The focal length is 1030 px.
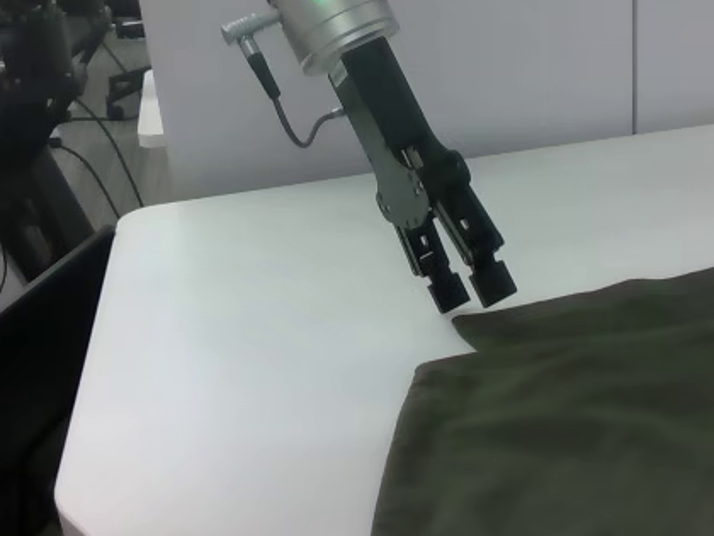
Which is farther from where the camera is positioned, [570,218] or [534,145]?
[534,145]

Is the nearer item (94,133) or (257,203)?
(257,203)

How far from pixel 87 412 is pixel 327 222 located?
0.27 m

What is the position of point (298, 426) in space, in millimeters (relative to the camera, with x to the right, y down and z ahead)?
(-29, 78, 511)

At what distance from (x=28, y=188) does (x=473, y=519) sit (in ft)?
4.79

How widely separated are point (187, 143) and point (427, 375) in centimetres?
40.2

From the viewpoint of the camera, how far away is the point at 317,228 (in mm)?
748

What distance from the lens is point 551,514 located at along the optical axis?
0.42 meters

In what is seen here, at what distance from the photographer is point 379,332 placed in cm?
59.1

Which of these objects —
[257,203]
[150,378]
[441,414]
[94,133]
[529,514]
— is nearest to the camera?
[529,514]

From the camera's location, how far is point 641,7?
843 mm

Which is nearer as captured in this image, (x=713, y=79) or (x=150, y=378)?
(x=150, y=378)

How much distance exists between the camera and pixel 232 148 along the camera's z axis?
0.85m

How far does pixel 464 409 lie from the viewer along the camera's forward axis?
499 mm

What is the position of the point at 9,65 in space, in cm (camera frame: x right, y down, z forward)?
(-49.5, -28.9, 146.7)

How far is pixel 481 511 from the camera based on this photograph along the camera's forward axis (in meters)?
0.43

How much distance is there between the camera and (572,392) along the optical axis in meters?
0.50

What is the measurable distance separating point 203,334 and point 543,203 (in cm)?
27.3

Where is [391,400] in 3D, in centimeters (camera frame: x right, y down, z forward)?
(1.8, 6.7, 52.3)

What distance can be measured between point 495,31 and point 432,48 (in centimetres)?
5.4

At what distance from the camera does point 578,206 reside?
0.73 m

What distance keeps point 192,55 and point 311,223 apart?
18.1 cm

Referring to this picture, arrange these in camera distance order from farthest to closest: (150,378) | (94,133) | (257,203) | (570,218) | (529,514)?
(94,133) → (257,203) → (570,218) → (150,378) → (529,514)
